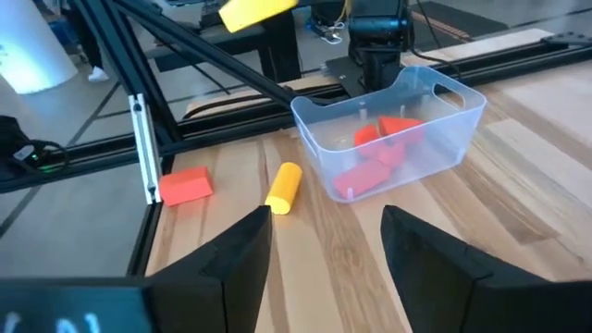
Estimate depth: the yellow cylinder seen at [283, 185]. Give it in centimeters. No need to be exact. 35
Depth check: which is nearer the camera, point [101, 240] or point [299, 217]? point [299, 217]
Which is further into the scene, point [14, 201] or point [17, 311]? point [14, 201]
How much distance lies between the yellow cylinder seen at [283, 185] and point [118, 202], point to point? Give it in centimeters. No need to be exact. 171
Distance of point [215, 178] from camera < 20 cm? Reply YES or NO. NO
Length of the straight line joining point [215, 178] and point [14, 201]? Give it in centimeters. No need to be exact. 224
